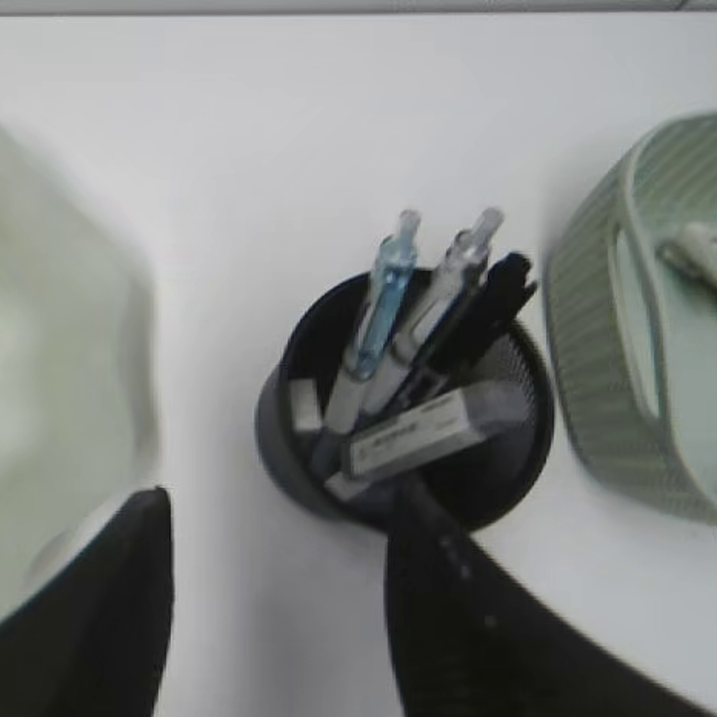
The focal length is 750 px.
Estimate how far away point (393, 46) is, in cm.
35.9
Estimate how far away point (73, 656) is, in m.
0.073
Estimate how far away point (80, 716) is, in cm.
6.8
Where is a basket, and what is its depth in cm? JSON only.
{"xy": [654, 360], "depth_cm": 24.2}
